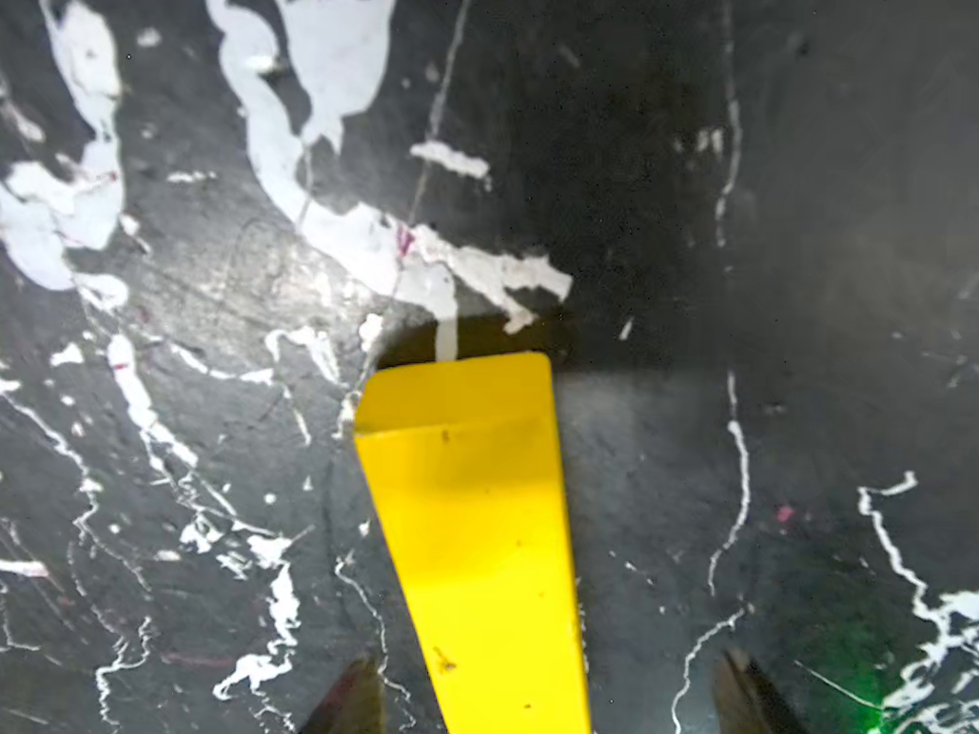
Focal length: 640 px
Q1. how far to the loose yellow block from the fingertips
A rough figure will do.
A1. The loose yellow block is 1 inch away.

